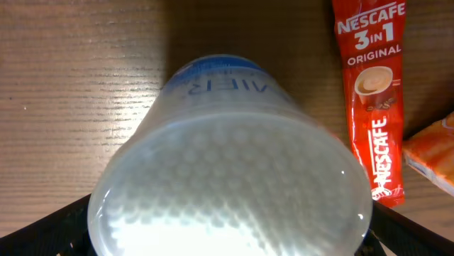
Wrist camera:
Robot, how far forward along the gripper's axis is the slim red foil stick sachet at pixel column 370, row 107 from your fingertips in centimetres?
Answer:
About 5.0 cm.
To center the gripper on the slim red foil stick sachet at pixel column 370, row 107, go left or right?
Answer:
For the slim red foil stick sachet at pixel column 370, row 107, it's right.
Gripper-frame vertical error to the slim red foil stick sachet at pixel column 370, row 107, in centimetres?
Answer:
The up/down offset of the slim red foil stick sachet at pixel column 370, row 107 from the tool axis, in the tool frame, is 2.8 cm up.
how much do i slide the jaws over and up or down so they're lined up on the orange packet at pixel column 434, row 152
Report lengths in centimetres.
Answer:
About 12.1 cm to the right and 0.3 cm up.
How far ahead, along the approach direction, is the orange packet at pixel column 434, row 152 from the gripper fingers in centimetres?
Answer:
Estimated 4.3 cm.
